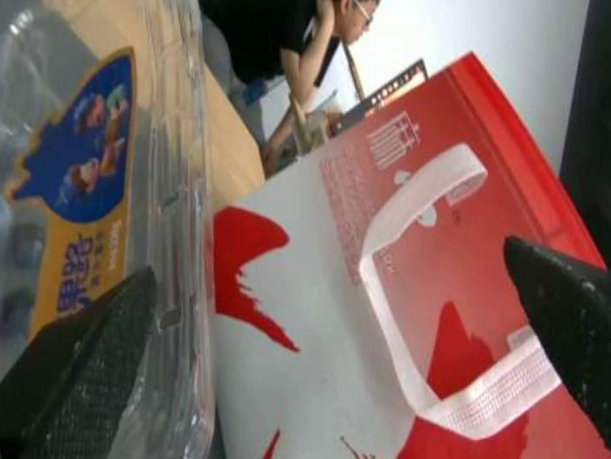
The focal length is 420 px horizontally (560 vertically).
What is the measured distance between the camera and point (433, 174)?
11.34 inches

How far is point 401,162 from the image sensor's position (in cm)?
34.1

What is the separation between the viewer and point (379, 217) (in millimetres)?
284

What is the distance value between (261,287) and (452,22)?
3363 mm

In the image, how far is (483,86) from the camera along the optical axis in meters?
0.33

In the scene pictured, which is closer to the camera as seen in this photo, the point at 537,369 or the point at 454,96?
the point at 537,369

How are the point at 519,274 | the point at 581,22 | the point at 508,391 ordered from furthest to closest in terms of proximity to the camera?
the point at 581,22 > the point at 508,391 > the point at 519,274

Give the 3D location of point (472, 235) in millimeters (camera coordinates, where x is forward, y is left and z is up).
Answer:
(289, -113, -3)

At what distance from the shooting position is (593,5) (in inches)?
135.77

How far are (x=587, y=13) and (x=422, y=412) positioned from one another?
13.963 ft

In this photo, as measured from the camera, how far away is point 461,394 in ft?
0.76

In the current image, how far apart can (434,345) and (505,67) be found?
3910mm

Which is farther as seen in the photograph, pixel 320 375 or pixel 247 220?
pixel 247 220

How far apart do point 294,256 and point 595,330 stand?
0.27m

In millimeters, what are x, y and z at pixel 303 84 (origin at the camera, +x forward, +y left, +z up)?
(1665, 10, 429)

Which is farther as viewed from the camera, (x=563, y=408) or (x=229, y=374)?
(x=229, y=374)

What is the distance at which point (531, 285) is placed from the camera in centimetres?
11.0

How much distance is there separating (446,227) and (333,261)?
0.09 meters

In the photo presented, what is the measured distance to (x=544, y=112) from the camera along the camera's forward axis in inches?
163.55

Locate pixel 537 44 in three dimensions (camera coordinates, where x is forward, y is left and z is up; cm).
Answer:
(360.7, -195.4, 117.3)

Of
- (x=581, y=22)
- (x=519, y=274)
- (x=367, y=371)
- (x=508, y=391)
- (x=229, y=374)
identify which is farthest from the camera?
(x=581, y=22)

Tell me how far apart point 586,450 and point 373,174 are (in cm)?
19.6

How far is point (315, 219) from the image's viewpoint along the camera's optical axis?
355 millimetres
